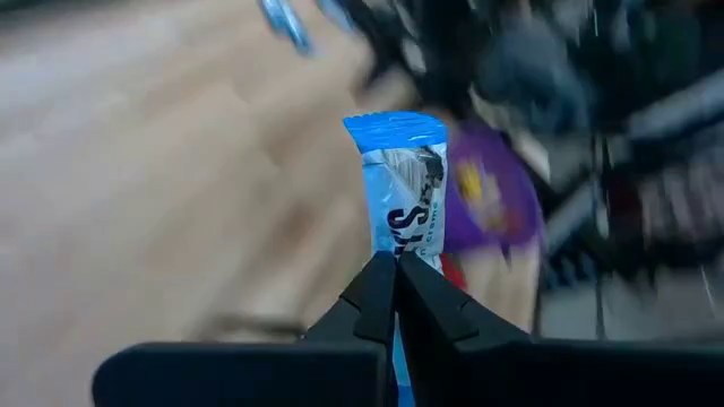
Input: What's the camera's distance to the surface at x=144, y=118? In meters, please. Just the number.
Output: 0.380
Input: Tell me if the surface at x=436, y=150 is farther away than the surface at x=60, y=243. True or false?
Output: False.
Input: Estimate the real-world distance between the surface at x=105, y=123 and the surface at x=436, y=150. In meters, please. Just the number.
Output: 0.375
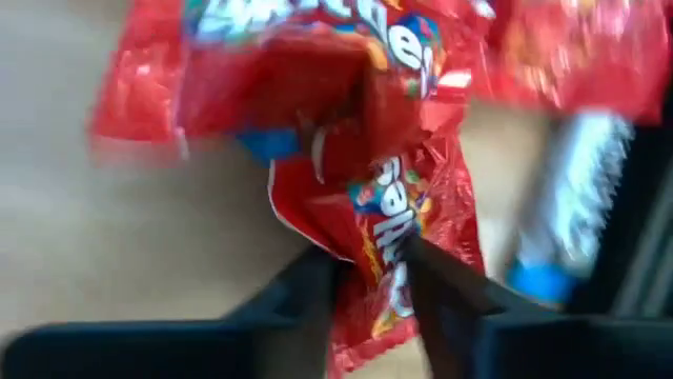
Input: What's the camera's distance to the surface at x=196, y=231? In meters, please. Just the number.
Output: 0.099
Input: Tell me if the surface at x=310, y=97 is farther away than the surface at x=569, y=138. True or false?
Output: False.
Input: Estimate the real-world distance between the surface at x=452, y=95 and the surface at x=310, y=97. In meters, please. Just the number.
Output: 0.037
